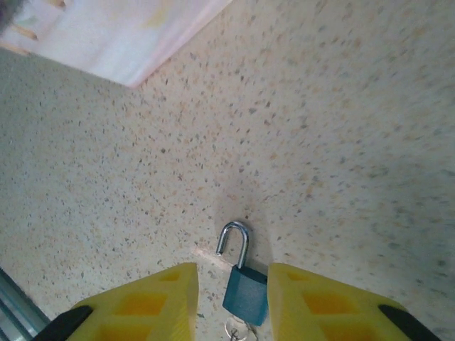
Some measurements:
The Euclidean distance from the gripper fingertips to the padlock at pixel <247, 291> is 6.3 cm.
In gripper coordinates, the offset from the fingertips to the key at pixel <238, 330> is 0.4 cm right, 8.2 cm down and 3.6 cm forward.
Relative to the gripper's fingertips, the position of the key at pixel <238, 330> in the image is lower.
